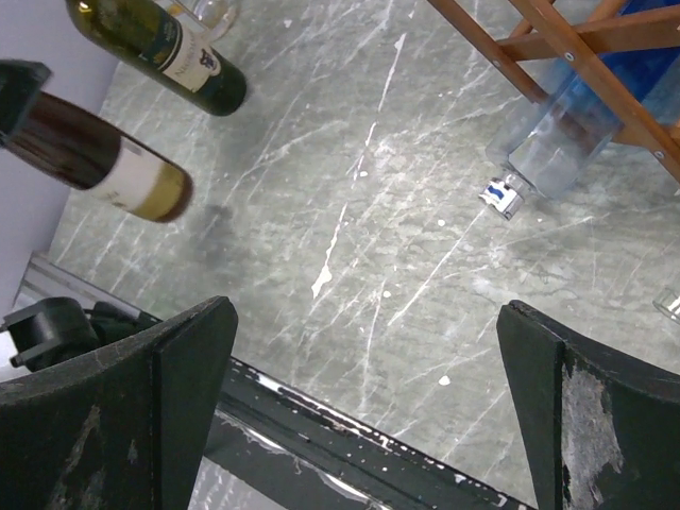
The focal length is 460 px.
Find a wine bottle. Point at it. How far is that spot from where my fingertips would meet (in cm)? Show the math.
Where the fingertips would meet: at (365, 310), depth ≈ 14.9 cm
Wine bottle: at (66, 142), depth ≈ 41.2 cm
Forward = object depth - fingertip depth = 41.2 - 14.9 = 26.3 cm
Right of the fingertips ≈ -28.0 cm
Down from the fingertips ≈ -11.8 cm
Distance = √(forward² + right² + down²) = √(26.3² + (-28.0)² + (-11.8)²) = 40.2 cm
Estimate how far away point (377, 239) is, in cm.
50.7
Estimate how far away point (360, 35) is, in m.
0.57
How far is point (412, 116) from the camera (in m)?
0.52
